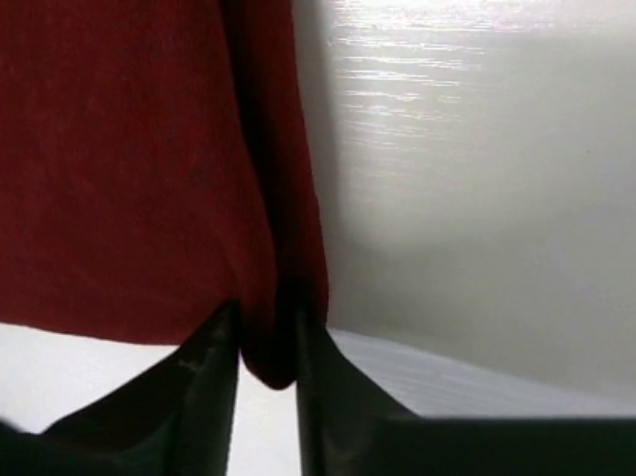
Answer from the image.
> Say which is nearer to the lens: the point at x=168, y=134 or the point at x=509, y=453.
1: the point at x=168, y=134 2: the point at x=509, y=453
2: the point at x=509, y=453
> Which is further into the scene, the point at x=538, y=149 or the point at x=351, y=214?
1: the point at x=538, y=149 2: the point at x=351, y=214
2: the point at x=351, y=214
> please estimate depth for the point at x=598, y=393
1: 24 centimetres 2: 3 centimetres 3: 7 centimetres 4: 13 centimetres
4: 13 centimetres
> Distance of the point at x=598, y=393 relative to the point at x=152, y=54?
1: 11 centimetres 2: 3 centimetres 3: 6 centimetres
1: 11 centimetres
> How much distance separates the camera from the point at x=82, y=132?
1: 14 centimetres 2: 27 centimetres 3: 56 centimetres
1: 14 centimetres
> I'd like to know the distance between the point at x=351, y=214 and the point at x=82, y=132.
1: 12 centimetres 2: 6 centimetres
2: 6 centimetres
